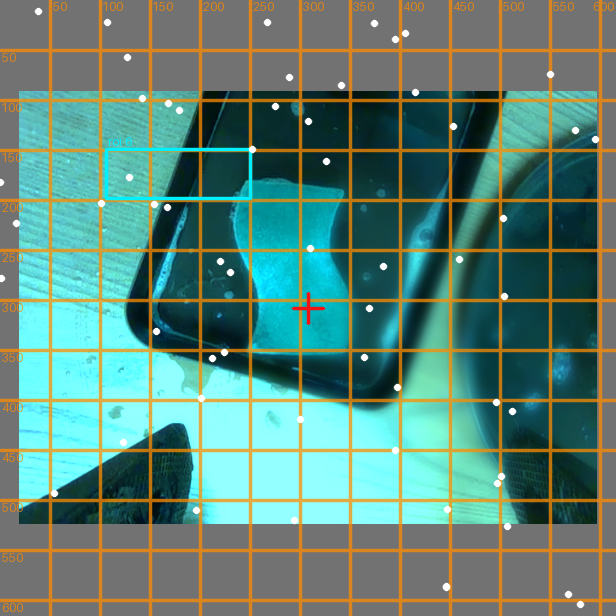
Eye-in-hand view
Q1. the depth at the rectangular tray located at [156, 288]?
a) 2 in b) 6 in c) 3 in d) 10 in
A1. d) 10 in

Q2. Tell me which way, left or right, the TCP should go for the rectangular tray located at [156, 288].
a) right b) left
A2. b) left

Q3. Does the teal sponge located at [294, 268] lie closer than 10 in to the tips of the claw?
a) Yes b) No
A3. a) Yes

